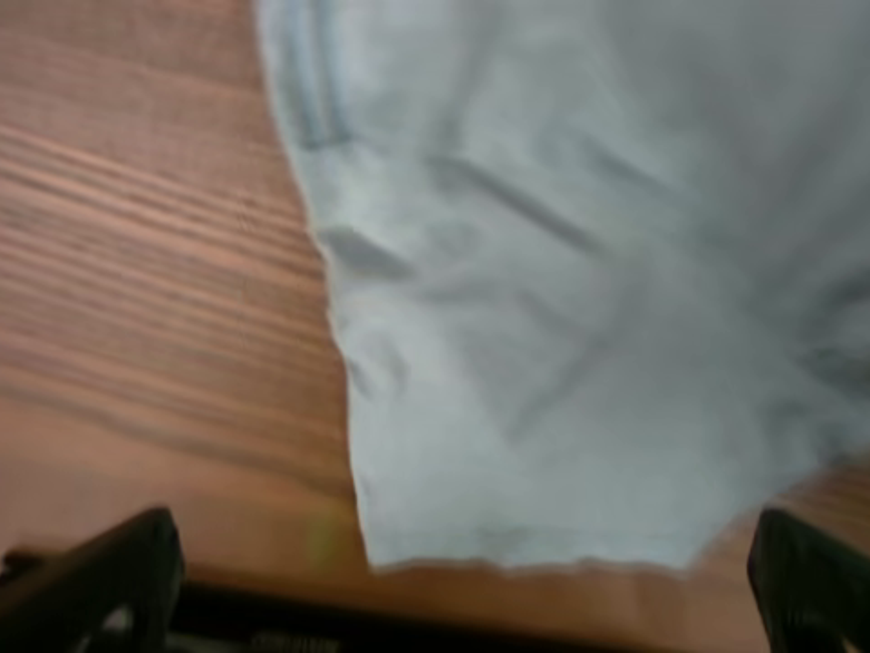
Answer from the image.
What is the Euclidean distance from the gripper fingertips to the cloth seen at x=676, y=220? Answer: 11.7 centimetres
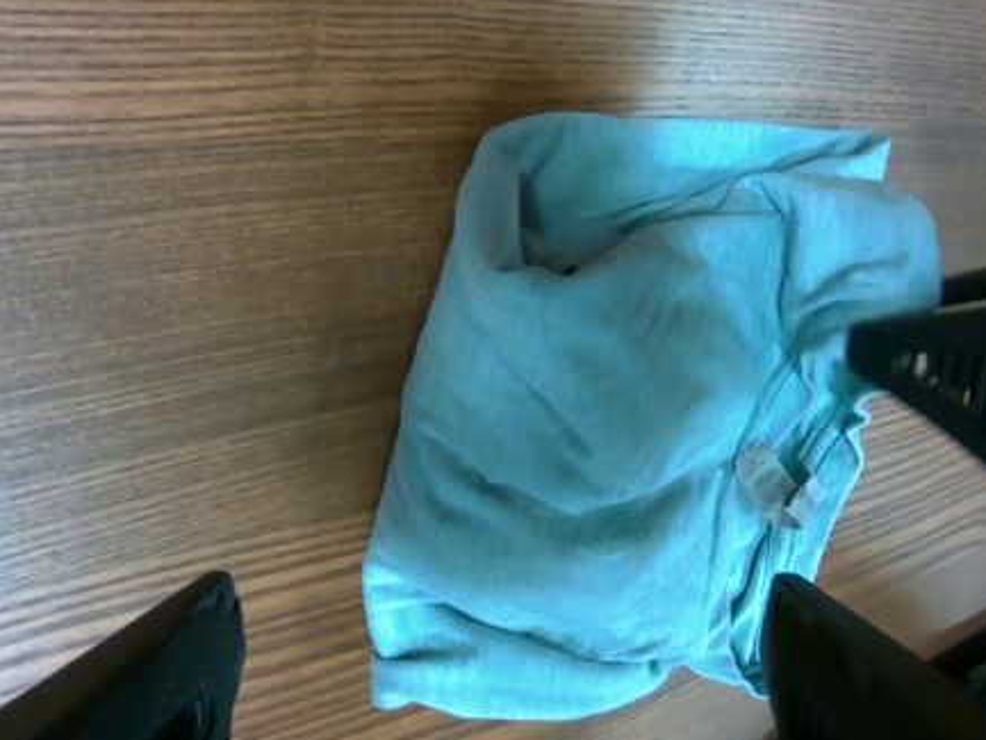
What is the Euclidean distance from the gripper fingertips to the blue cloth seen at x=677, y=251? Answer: 16.2 centimetres
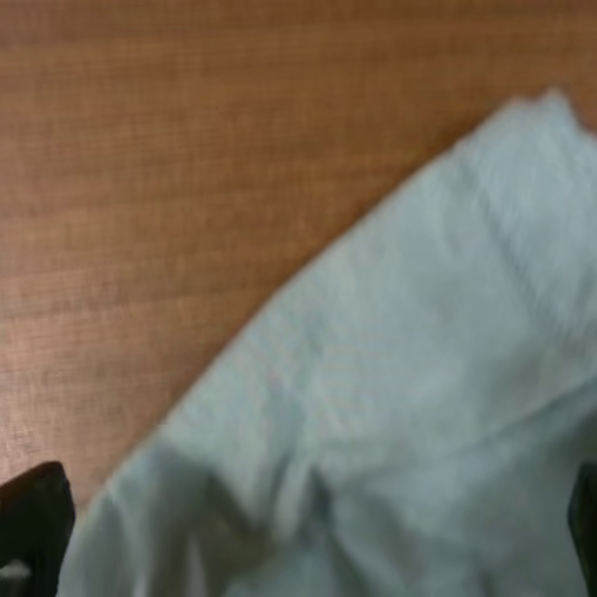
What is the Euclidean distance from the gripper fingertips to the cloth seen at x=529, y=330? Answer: 7.3 centimetres
